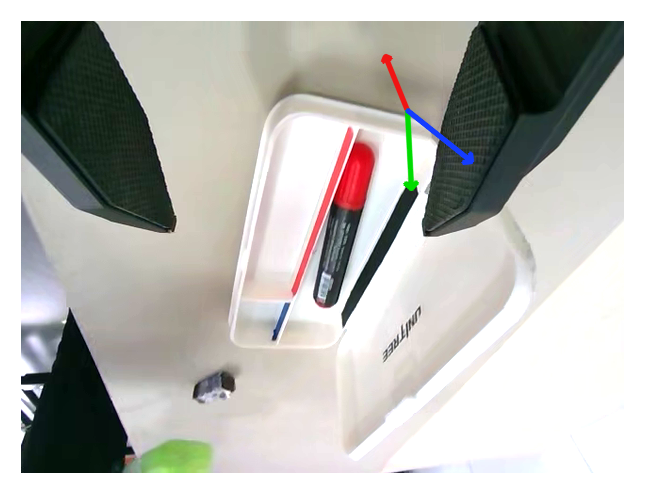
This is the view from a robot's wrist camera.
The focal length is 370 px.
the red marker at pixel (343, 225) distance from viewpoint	22 centimeters
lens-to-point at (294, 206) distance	22 centimeters
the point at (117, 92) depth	7 centimeters
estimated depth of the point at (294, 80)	17 centimeters
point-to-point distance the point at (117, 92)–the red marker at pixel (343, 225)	15 centimeters
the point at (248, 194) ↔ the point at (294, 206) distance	3 centimeters
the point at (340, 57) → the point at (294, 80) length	2 centimeters
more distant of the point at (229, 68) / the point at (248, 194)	the point at (248, 194)
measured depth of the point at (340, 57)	16 centimeters
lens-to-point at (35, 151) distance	6 centimeters
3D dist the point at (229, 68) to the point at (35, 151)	12 centimeters
